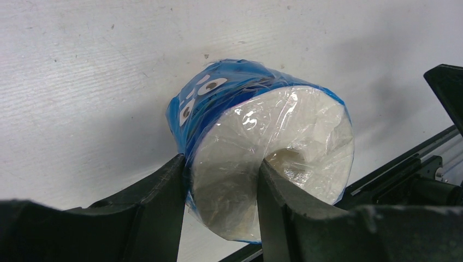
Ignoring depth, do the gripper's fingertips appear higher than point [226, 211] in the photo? yes
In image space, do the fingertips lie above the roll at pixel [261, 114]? no
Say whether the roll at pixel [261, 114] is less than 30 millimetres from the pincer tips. no
